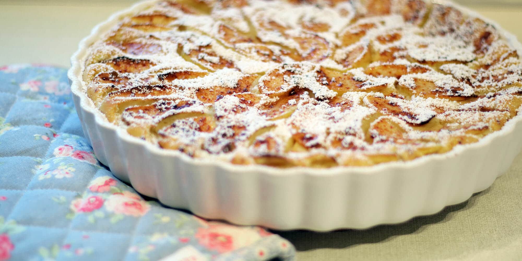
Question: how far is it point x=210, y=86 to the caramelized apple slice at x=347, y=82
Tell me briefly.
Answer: 8.5 cm or so.

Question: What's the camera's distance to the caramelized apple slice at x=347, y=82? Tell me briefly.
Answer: Approximately 42.9 cm.

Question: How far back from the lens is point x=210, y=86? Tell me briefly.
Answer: Somewhere near 41.6 cm.

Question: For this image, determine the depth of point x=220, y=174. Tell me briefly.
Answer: Maybe 34.3 cm.

